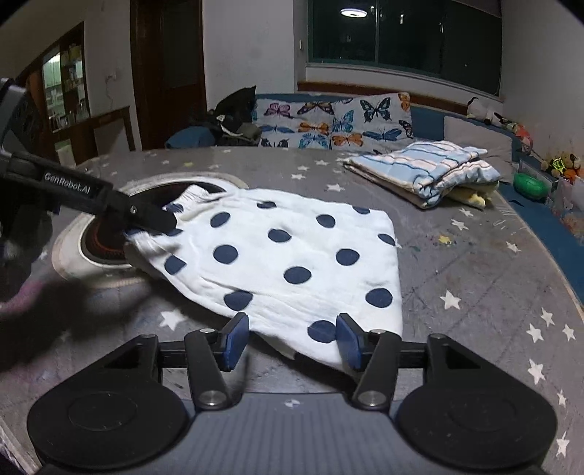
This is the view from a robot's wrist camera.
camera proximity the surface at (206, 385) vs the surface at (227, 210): the surface at (206, 385)
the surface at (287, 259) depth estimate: 0.218 m
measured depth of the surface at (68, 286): 0.225 m
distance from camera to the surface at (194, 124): 1.548 m
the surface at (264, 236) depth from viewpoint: 0.237 m
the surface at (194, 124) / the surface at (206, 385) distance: 1.832 m
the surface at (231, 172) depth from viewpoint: 0.464 m
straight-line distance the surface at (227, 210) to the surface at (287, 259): 0.090 m
